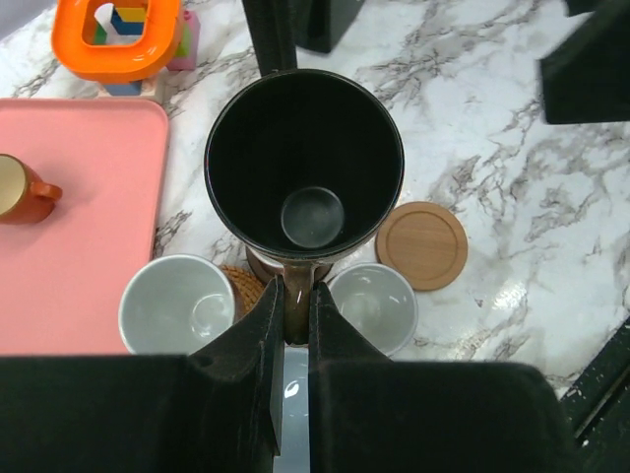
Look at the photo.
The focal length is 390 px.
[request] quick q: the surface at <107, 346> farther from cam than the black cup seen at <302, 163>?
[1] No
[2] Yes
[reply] [2] Yes
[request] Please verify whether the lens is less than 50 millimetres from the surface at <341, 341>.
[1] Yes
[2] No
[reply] [2] No
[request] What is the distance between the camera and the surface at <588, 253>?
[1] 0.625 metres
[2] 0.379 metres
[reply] [2] 0.379 metres
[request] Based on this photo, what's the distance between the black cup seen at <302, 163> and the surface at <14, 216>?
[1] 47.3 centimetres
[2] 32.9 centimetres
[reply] [2] 32.9 centimetres
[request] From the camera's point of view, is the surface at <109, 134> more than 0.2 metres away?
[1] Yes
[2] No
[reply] [1] Yes
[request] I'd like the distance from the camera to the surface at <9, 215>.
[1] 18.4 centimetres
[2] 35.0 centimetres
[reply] [2] 35.0 centimetres
